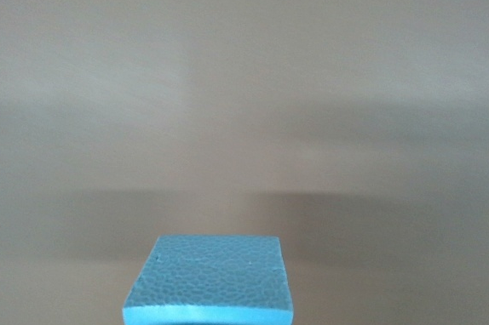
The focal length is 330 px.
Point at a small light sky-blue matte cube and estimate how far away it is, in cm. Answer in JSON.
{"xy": [209, 308], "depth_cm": 12.4}
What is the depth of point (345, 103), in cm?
26.5
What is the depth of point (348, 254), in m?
0.303
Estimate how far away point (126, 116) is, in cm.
27.7
